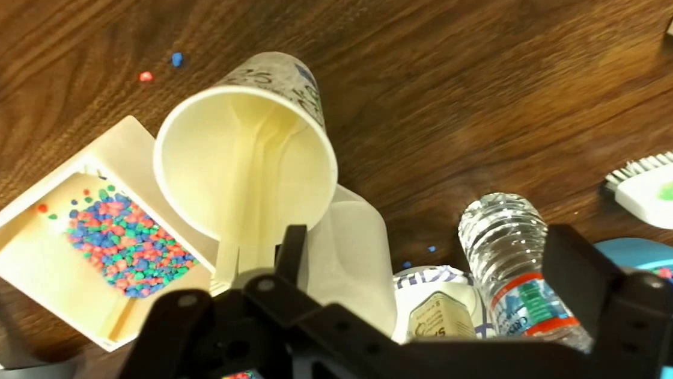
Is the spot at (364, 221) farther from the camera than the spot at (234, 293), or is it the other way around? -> The spot at (364, 221)
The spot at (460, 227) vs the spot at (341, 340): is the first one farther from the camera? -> Yes
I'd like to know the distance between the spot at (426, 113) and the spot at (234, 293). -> Roughly 24 centimeters
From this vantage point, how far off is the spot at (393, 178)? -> Roughly 35 centimeters
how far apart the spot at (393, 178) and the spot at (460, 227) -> Roughly 7 centimeters
